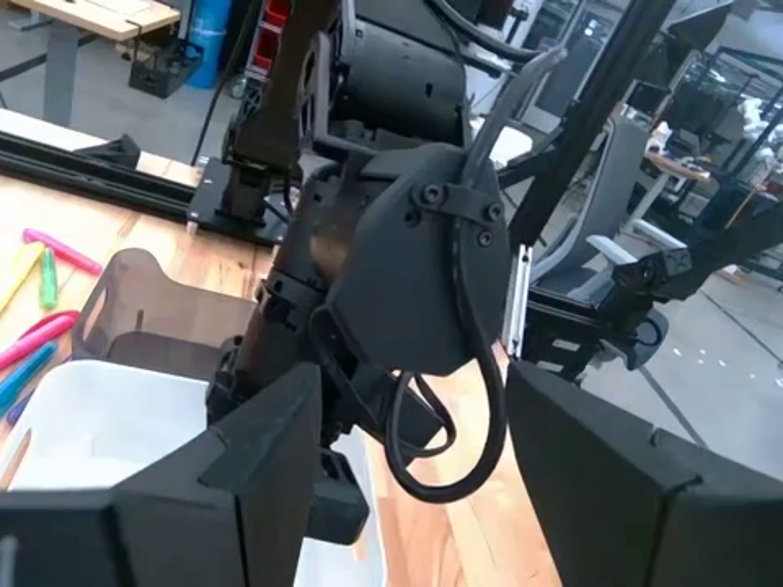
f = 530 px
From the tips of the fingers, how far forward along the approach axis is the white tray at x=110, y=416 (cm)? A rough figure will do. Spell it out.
Nineteen centimetres
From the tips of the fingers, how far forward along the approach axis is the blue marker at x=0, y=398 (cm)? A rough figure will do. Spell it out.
Twenty-one centimetres
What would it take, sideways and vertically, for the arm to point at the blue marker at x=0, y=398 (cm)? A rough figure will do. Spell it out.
Left: twenty-six centimetres, down: thirteen centimetres
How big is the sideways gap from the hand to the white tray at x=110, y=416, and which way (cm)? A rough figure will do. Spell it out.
Left: eighteen centimetres
